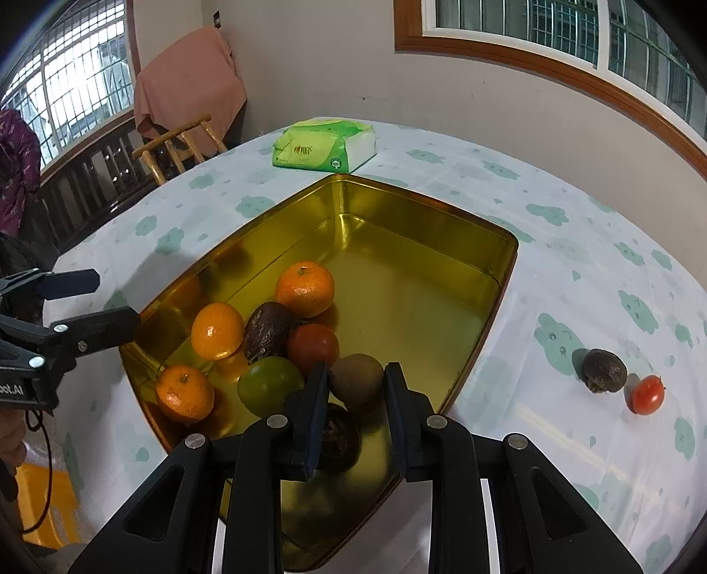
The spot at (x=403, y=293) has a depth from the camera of 20 cm.
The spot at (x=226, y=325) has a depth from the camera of 16 cm.
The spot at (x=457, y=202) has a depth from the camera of 29 cm.
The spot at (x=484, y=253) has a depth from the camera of 20 cm.
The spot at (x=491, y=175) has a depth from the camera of 34 cm.
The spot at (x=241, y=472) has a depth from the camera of 6 cm.
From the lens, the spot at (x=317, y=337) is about 15 cm away.
